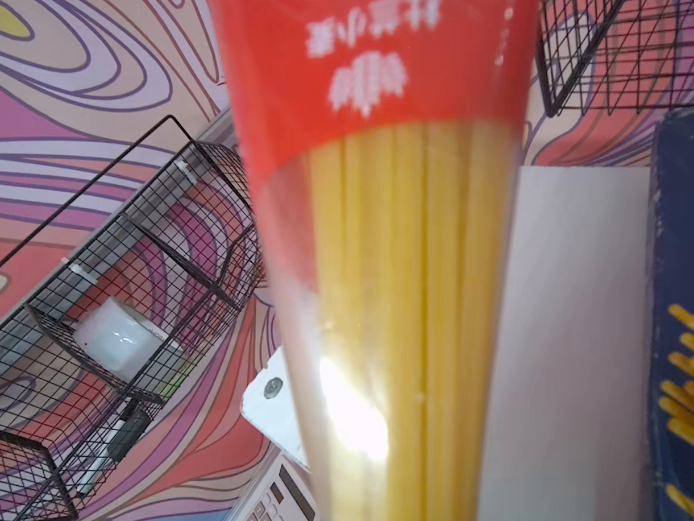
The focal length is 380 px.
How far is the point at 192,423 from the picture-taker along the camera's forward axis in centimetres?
59.6

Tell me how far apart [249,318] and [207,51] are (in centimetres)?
35.1

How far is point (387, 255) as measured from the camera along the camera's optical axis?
5.4 cm

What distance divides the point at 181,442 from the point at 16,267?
30.4 centimetres

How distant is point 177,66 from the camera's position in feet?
1.677

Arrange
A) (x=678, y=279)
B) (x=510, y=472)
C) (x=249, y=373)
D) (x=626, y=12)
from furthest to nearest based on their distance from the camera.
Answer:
(x=249, y=373) → (x=626, y=12) → (x=510, y=472) → (x=678, y=279)

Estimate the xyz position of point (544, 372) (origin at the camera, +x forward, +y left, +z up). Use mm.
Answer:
(143, -79, -42)

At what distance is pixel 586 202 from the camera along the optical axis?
0.185m

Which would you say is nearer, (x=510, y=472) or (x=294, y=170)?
(x=294, y=170)

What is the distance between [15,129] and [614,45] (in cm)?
57.2

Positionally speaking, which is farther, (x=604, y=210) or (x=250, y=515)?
(x=250, y=515)

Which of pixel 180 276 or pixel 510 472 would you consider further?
pixel 180 276

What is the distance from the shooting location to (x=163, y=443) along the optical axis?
57.3 centimetres

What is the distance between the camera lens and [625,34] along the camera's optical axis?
12.26 inches

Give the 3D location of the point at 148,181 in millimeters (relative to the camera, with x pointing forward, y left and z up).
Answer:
(479, 225, 84)

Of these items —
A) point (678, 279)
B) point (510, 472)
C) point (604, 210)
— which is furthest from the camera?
point (604, 210)

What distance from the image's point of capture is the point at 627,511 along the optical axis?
10.3 centimetres

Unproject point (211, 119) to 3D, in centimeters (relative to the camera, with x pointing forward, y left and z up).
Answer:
(54.2, 17.3, 17.1)

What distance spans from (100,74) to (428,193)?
1.727 ft

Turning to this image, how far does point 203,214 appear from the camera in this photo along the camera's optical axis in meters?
0.549

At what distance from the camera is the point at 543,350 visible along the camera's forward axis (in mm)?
149

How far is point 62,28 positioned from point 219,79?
0.158m

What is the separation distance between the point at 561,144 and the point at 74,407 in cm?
63.5
